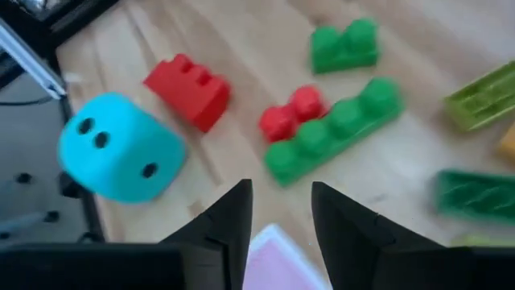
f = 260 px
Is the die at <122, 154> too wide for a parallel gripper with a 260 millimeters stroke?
no
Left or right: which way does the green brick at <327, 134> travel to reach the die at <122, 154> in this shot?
left
